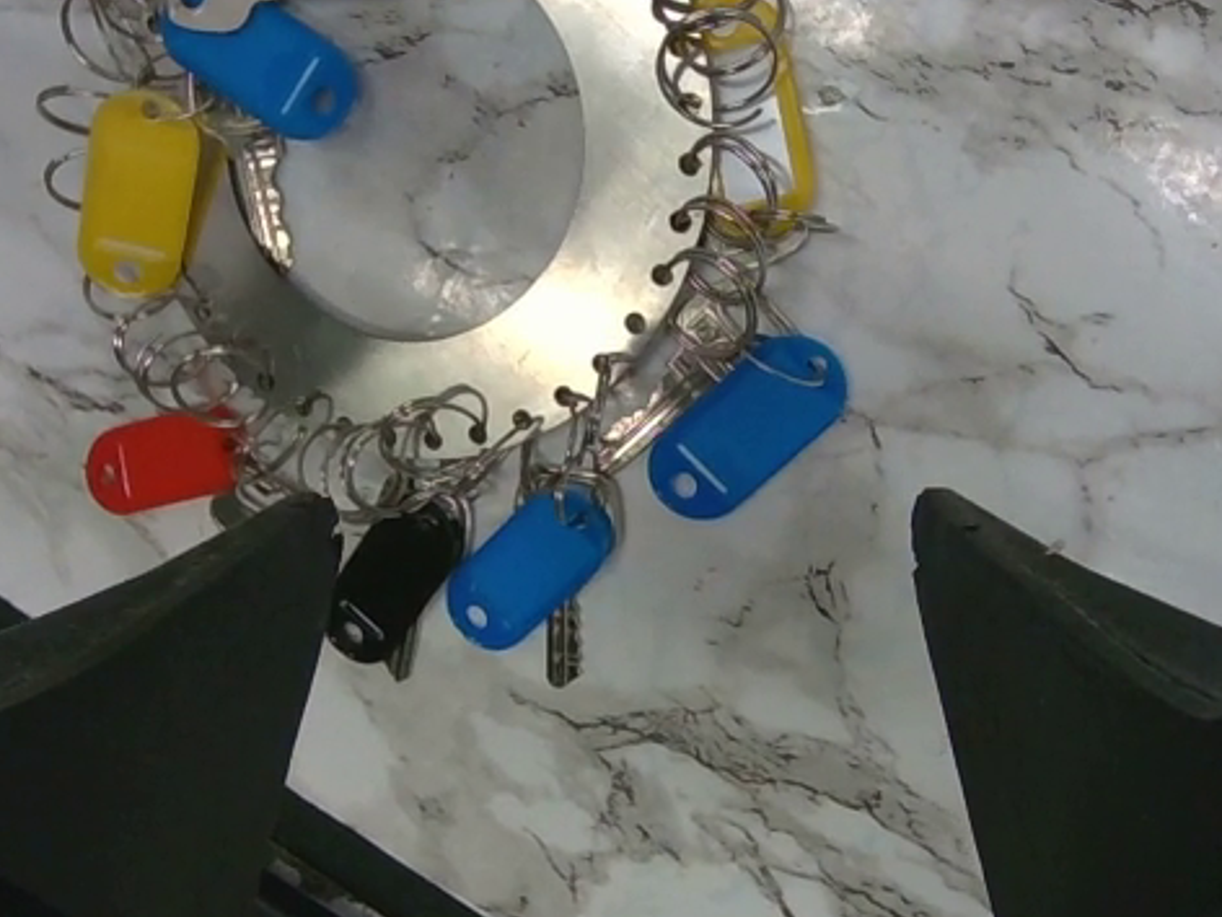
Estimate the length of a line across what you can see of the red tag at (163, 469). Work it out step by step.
Real size ≈ 2.1 cm
Edge pixels: (152, 420), (171, 503)
Size in pixels = √((171 - 152)² + (503 - 420)²) = 85 px
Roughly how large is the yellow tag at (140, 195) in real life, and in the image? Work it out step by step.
Real size ≈ 4.6 cm
Edge pixels: (130, 292), (152, 94)
Size in pixels = √((152 - 130)² + (292 - 94)²) = 199 px
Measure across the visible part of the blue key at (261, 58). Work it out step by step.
Real size ≈ 2.2 cm
Edge pixels: (232, 101), (290, 16)
Size in pixels = √((290 - 232)² + (101 - 16)²) = 103 px
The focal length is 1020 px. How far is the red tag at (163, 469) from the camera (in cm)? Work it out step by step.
Distance = focal length × real size / size in pixels = 1020 × 2.1 / 85 = 25.2 cm
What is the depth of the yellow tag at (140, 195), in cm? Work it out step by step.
Distance = focal length × real size / size in pixels = 1020 × 4.6 / 199 = 23.6 cm
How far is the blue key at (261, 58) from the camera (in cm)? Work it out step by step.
Distance = focal length × real size / size in pixels = 1020 × 2.2 / 103 = 21.8 cm
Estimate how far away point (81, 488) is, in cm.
26.3
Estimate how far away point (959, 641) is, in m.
0.13
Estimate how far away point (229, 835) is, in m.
0.11
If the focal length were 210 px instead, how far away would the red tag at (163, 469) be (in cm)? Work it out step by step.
Distance = focal length × real size / size in pixels = 210 × 2.1 / 85 = 5.2 cm
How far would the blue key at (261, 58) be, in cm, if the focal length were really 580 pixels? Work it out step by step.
Distance = focal length × real size / size in pixels = 580 × 2.2 / 103 = 12.4 cm
